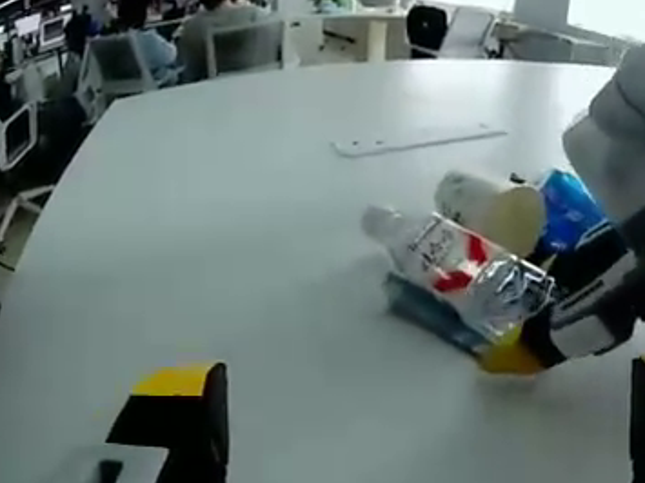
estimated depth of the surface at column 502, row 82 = 85.2 cm
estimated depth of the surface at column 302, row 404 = 22.8 cm
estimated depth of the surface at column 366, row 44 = 382.6 cm
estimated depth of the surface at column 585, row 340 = 14.8 cm
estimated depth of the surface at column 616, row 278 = 13.5 cm
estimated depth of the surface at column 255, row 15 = 166.4 cm
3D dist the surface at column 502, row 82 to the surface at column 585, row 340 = 90.5 cm
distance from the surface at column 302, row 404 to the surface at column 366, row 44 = 426.9 cm
